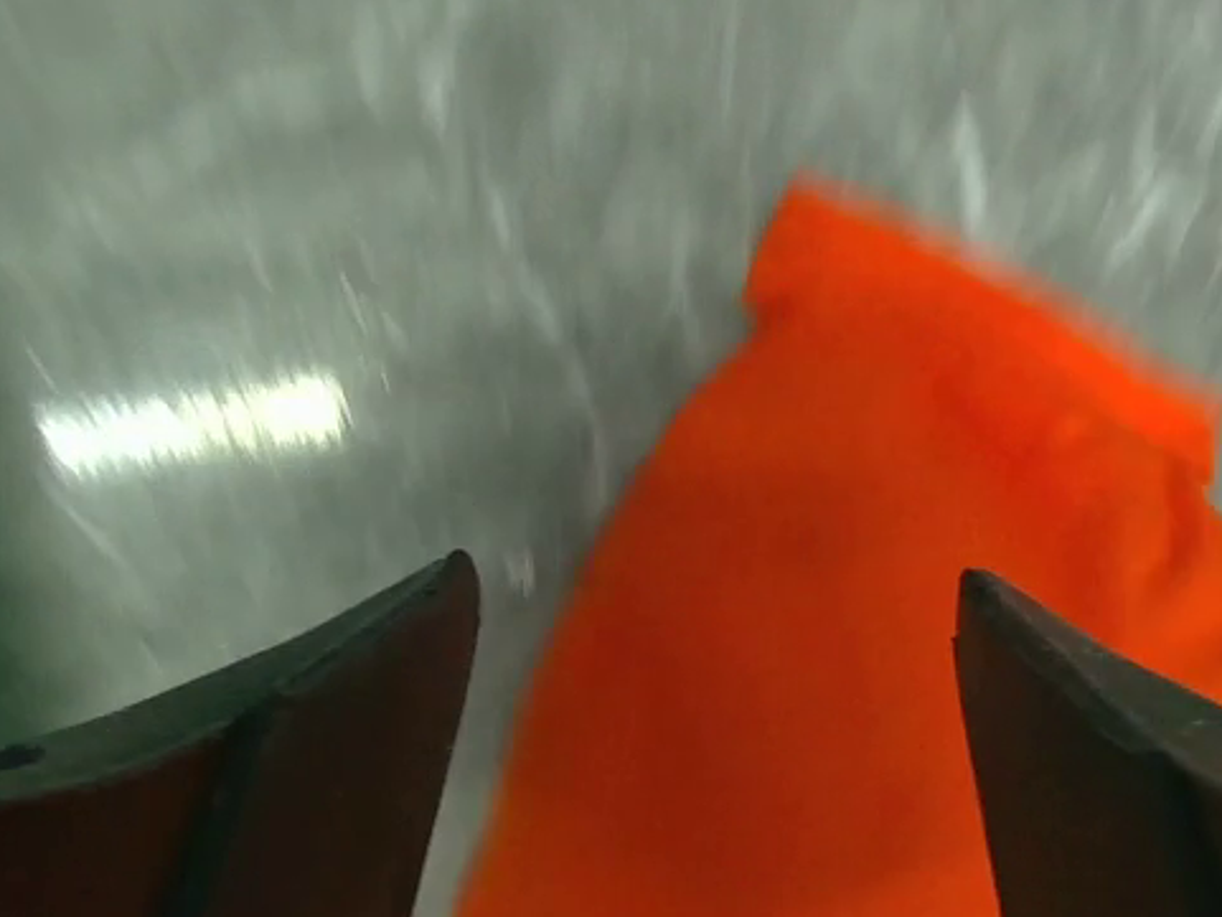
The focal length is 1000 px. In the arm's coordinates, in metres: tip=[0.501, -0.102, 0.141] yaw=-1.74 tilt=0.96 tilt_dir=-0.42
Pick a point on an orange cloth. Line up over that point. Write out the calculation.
Orange cloth: at (732, 877)
Going straight down, the gripper lands at: (595, 557)
Offset right in the image ≈ 0.030 m
Offset up in the image ≈ -0.076 m
Image right, in the arm's axes = (cos(yaw), sin(yaw)) = (cos(-1.74), sin(-1.74)) = (-0.168, -0.986)
Image up, in the arm's axes = (-sin(yaw), cos(yaw)) = (0.986, -0.168)
Move = offset right × image right + offset up × image up = 0.030 × (-0.168, -0.986) + (-0.076) × (0.986, -0.168) = (-0.080, -0.017) m
Goal = tip + move = (0.501, -0.102) + (-0.080, -0.017) = (0.421, -0.119) m
Distance to move = √((-0.080)² + (-0.017)²) = 0.082 m
Lined up to begin with (within 0.02 m)? 0.082 ≥ 0.02, so no
